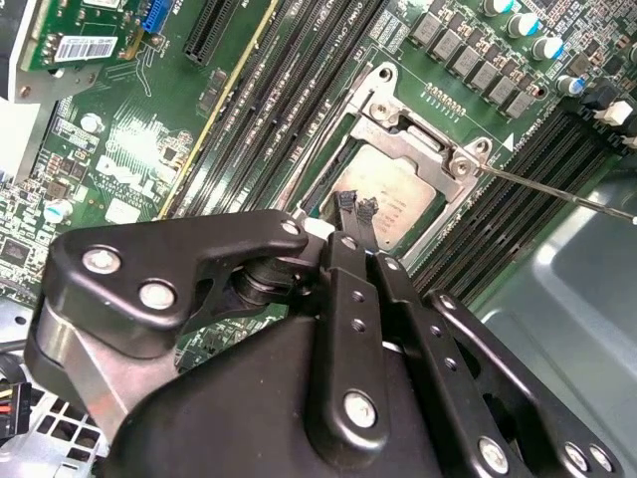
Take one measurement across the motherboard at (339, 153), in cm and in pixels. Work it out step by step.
Physical size ~ 25.6 cm
Edge pixels: (37, 153), (628, 153)
Apparent size = 628 - 37 = 591 px
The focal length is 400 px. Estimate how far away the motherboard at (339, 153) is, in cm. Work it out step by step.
Depth = focal length * physical size / apparent size = 400 * 25.6 / 591 = 17.3 cm
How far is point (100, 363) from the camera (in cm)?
6.6
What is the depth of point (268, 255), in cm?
10.8
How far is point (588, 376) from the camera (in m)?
0.154
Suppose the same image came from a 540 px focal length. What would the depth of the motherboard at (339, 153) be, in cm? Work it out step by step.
Depth = focal length * physical size / apparent size = 540 * 25.6 / 591 = 23.4 cm
